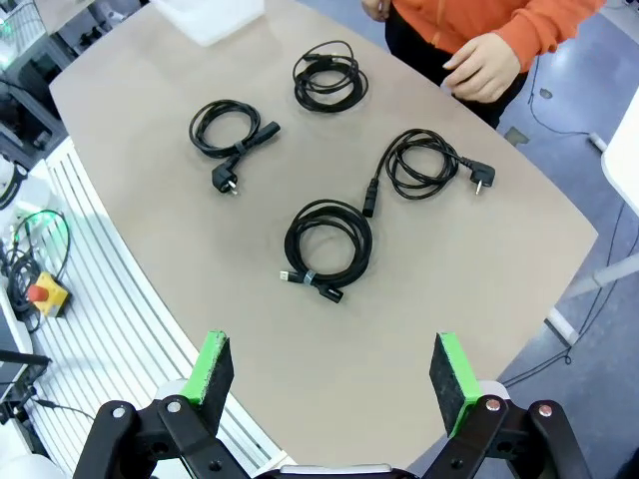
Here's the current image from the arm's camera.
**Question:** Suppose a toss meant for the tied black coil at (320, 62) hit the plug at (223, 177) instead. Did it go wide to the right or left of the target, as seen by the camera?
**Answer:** left

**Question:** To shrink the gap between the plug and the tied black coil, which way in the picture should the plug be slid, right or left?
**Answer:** right

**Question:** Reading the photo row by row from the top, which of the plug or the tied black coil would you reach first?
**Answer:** the tied black coil

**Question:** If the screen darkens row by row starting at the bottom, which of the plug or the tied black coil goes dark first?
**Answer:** the plug

